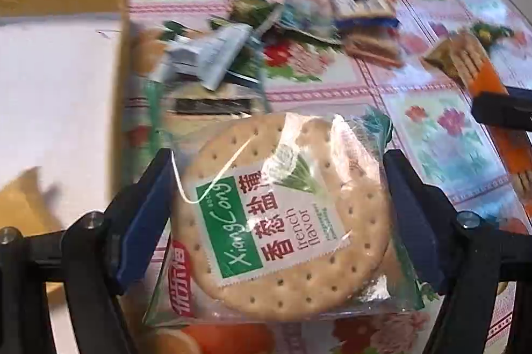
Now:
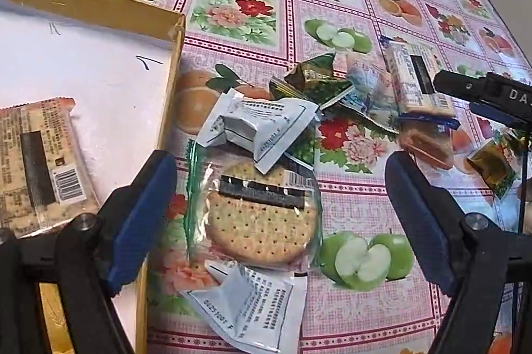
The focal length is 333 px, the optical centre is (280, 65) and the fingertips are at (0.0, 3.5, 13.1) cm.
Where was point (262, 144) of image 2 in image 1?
[204, 64]
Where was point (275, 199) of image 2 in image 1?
[225, 109]
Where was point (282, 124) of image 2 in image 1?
[220, 45]
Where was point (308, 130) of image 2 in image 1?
[247, 48]
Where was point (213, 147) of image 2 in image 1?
[167, 82]
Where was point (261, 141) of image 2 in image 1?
[203, 61]
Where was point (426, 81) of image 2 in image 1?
out of view
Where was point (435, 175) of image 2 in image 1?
[389, 76]
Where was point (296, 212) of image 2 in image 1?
[246, 116]
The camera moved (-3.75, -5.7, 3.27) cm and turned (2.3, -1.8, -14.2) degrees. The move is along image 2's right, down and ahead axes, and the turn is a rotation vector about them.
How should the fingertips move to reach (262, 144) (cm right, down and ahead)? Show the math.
Same point in image 1: (204, 64)
Lens distortion: small
With the camera's turn undone = (204, 64) rotated by (-2.3, 1.8, 14.2) degrees = (216, 60)
Parallax in y = 60 - 144 = -84 px
Pixels from centre = 60 - 65 = -5 px
Depth = (focal length · move down - pixels from centre · move ahead) / parallax = (333 · (-5.7) - (-5) · 3.27) / (-84) = (-1898.1 - (-16.35)) / (-84) = -1881.75 / (-84) = 22.4 cm
Right of the camera = (x - centre x) · depth / focal length = (262 - 280) · 22.4 / 333 = -1.2 cm
Down from the camera = (y - centre y) · depth / focal length = (144 - 65) · 22.4 / 333 = 5.3 cm
Offset = (right, down, depth) - fingertips = (-1.2, 5.3, 22.4) - (0.0, 3.5, 13.1) = (-1.2, 1.8, 9.3) cm
If I closed now, would that point be between the fingertips? no
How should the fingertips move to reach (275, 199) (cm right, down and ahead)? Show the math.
Same point in image 1: (225, 109)
Lens distortion: too large to triangulate
Depth ≈ 20.7 cm
Right of the camera ≈ -0.3 cm
Down from the camera ≈ 8.8 cm
Offset = (right, down, depth) - fingertips = (-0.3, 8.8, 20.7) - (0.0, 3.5, 13.1) = (-0.3, 5.3, 7.6) cm
If I closed now, would that point be between the fingertips? no
